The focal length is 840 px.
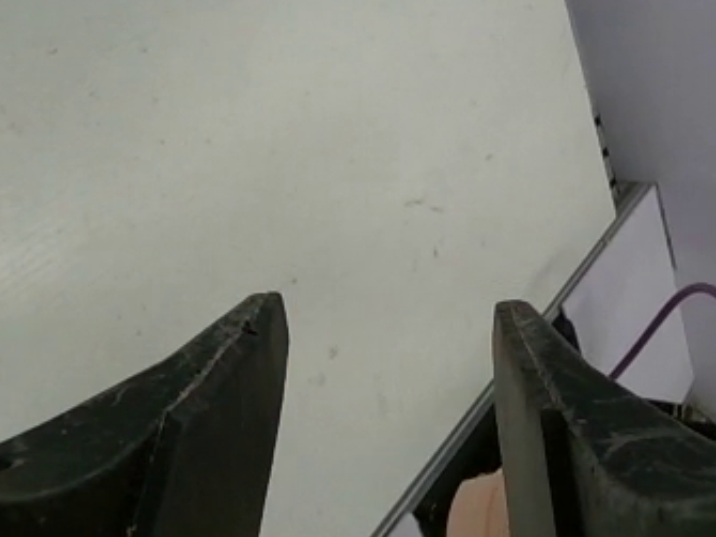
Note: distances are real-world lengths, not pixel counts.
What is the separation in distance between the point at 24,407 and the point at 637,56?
54.1 cm

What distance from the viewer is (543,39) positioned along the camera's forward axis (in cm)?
58.9

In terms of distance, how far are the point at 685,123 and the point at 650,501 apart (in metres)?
0.683

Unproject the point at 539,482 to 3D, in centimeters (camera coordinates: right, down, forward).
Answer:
(2.1, 2.5, 9.7)

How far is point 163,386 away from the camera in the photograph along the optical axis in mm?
103

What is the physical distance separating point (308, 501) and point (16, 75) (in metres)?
0.246

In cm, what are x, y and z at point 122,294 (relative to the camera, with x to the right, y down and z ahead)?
(-9.5, 1.0, 34.8)

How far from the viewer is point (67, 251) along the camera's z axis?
329mm

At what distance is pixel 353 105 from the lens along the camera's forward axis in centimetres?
44.4

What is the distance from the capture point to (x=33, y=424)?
12.74 inches

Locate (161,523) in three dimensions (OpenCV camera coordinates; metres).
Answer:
(-0.020, 0.026, 0.088)

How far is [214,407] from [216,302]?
28.0cm

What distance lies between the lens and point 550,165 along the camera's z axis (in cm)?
60.4

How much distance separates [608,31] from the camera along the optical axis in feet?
2.185

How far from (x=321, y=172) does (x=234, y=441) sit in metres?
0.319

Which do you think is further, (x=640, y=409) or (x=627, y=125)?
(x=627, y=125)

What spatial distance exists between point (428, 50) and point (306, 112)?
110 millimetres

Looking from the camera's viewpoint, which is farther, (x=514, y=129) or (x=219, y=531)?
(x=514, y=129)

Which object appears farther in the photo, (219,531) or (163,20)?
(163,20)

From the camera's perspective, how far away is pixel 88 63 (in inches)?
13.04

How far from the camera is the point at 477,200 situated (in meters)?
0.535

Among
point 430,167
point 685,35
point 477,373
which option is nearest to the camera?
point 430,167

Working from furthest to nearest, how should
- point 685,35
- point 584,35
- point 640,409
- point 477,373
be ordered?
point 584,35
point 685,35
point 477,373
point 640,409
